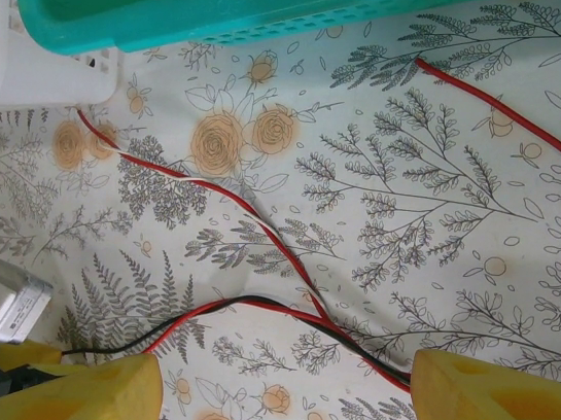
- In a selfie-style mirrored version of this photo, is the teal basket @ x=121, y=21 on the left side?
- no
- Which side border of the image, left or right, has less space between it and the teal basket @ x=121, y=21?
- left
